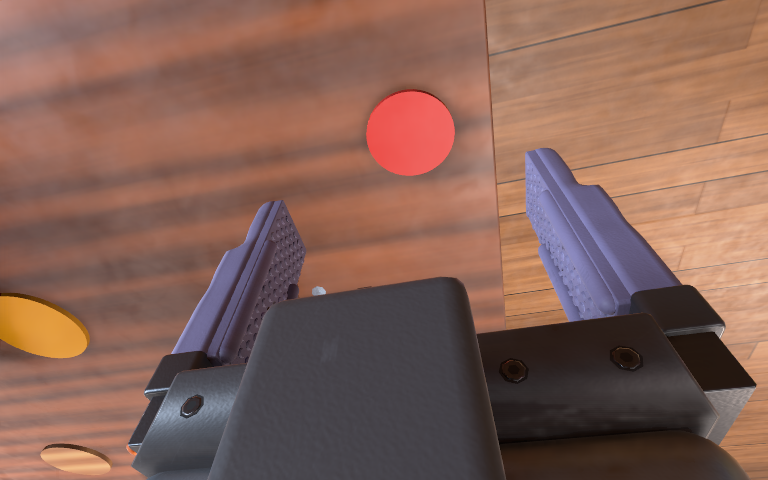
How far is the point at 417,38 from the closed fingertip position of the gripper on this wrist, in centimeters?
13.0

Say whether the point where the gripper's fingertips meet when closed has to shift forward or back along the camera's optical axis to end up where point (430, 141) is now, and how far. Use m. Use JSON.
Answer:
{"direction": "forward", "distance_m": 0.108}

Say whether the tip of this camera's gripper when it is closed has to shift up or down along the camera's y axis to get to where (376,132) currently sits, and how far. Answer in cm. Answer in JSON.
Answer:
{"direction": "up", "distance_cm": 5.9}

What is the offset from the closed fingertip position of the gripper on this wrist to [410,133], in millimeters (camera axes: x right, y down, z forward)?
(9, -58, 104)

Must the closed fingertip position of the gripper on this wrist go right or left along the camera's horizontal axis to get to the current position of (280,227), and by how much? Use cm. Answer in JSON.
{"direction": "left", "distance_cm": 4.9}

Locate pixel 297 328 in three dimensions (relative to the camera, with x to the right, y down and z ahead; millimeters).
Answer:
(-12, 13, 54)

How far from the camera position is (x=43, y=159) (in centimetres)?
28.6

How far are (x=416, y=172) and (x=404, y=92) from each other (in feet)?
0.19

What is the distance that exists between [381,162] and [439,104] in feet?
0.18

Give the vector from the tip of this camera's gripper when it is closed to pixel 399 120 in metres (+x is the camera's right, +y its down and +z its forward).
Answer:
(0.002, -0.066, 0.099)

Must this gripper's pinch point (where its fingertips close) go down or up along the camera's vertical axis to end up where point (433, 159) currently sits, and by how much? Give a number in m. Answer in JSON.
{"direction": "up", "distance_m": 0.043}

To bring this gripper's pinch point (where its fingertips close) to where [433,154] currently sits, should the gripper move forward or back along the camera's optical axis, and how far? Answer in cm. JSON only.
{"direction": "forward", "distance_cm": 11.4}

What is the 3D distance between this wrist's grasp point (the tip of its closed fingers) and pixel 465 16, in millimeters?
138

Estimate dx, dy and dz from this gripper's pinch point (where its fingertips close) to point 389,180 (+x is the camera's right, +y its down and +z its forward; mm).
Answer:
(-4, -31, 133)

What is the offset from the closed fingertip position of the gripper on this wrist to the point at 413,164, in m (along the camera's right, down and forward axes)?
(0.013, -0.040, 0.119)

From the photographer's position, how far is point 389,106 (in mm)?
251

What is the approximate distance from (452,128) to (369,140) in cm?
5.7

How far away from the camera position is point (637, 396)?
0.06m

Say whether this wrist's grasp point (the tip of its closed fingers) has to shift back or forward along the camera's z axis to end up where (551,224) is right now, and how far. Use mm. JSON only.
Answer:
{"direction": "back", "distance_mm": 45}

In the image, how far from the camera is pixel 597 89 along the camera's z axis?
1043 millimetres
